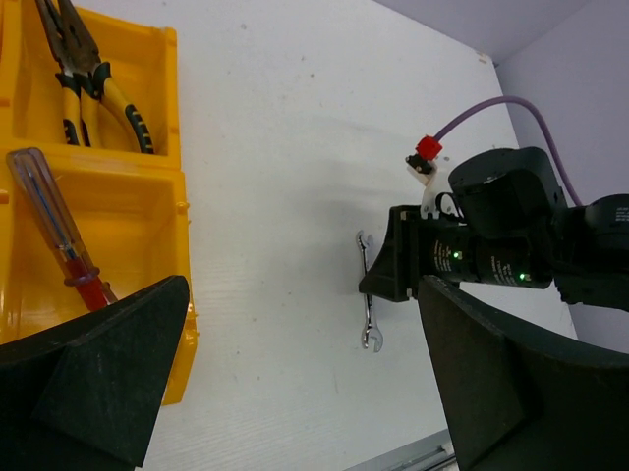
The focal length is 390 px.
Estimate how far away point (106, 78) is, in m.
0.314
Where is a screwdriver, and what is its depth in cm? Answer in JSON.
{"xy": [53, 226], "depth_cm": 25.0}
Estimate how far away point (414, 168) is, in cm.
39.9
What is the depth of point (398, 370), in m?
0.467
